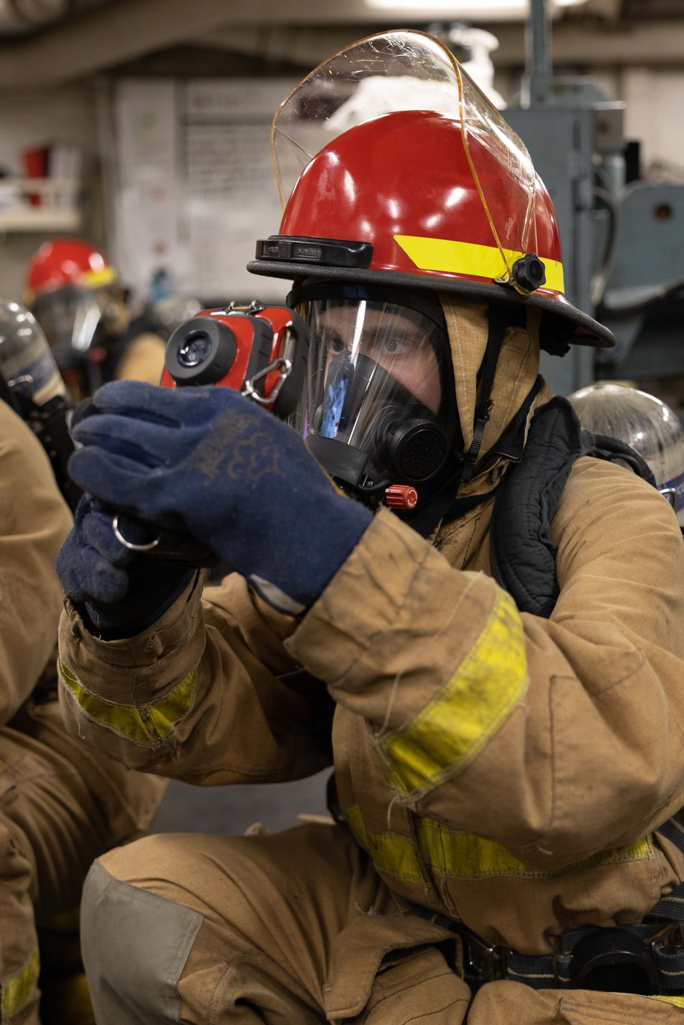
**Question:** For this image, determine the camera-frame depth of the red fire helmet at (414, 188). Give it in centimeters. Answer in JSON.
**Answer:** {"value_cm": 144.8}

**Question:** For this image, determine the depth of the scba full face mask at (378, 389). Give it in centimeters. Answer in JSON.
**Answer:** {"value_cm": 140.5}

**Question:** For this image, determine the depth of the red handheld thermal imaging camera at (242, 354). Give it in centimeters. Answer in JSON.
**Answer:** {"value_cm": 123.3}

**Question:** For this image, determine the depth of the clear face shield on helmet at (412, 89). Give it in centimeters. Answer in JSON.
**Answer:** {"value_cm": 167.2}

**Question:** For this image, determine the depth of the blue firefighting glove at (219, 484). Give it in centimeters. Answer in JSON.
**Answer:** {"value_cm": 112.8}

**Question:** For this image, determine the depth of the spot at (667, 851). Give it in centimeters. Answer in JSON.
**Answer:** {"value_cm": 135.5}

